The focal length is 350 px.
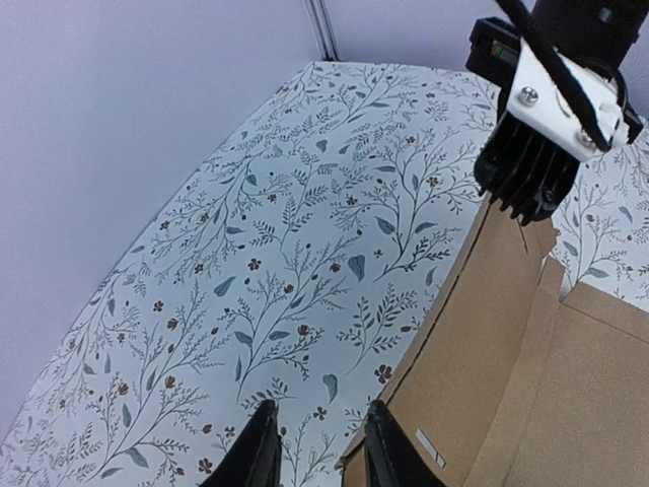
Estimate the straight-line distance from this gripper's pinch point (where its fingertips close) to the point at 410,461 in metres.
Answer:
0.036

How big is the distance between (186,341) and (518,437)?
13.84 inches

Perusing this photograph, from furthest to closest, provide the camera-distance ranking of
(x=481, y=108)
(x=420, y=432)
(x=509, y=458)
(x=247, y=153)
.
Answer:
(x=247, y=153), (x=481, y=108), (x=509, y=458), (x=420, y=432)

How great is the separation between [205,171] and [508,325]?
502mm

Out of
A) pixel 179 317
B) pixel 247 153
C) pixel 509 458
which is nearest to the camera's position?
pixel 509 458

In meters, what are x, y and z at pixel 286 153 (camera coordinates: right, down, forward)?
(-0.054, -0.131, 0.525)

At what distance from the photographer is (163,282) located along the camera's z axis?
0.431 metres

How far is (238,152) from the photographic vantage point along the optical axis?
56.4 centimetres

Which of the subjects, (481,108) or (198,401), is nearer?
(198,401)

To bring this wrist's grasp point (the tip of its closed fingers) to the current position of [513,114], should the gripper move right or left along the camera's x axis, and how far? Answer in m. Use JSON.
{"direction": "right", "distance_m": 0.065}

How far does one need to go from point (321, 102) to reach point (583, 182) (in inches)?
17.61

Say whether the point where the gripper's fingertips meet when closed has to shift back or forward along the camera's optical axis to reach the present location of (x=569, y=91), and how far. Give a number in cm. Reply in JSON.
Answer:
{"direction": "back", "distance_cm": 1.7}

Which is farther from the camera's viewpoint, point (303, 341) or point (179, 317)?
point (179, 317)

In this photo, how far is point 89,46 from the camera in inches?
13.43

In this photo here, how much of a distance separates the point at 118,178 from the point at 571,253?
599 mm

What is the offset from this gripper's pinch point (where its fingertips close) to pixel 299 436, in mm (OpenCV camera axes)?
(-20, 127, 185)

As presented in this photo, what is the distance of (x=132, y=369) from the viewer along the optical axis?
36.0cm

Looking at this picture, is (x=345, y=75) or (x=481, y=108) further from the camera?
(x=345, y=75)

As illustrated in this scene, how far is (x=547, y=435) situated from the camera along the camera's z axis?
20.8cm

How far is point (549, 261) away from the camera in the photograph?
0.297 metres

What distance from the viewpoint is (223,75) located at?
0.551 m

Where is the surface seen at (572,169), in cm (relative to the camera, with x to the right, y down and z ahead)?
(8.6, -2.3, 9.6)

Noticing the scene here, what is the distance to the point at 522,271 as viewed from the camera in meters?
0.249

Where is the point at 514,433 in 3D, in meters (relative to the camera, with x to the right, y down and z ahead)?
(0.153, 0.155, 0.215)

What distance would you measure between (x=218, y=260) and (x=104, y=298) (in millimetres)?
202

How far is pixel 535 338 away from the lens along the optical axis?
0.842 ft

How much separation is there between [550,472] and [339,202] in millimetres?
373
